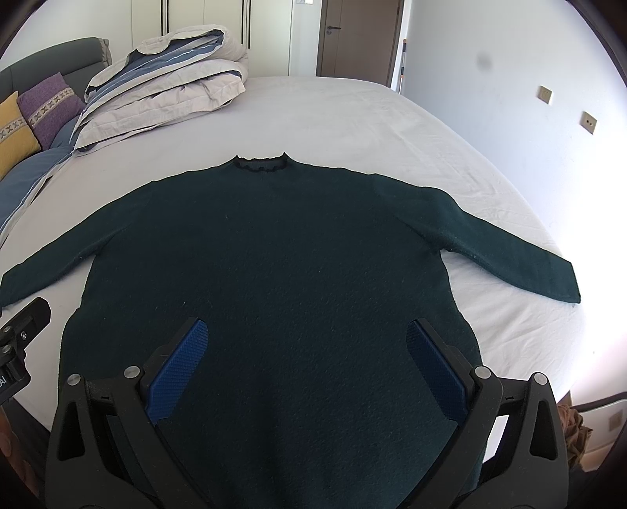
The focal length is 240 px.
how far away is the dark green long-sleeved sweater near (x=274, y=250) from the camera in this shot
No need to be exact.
27 cm

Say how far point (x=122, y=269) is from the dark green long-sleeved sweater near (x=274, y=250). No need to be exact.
20 cm

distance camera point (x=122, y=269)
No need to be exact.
24 cm

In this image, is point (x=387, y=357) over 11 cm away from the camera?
yes

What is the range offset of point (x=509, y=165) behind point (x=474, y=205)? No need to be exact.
67 cm

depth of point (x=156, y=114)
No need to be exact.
56 cm

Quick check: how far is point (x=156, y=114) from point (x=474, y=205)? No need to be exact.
91 cm

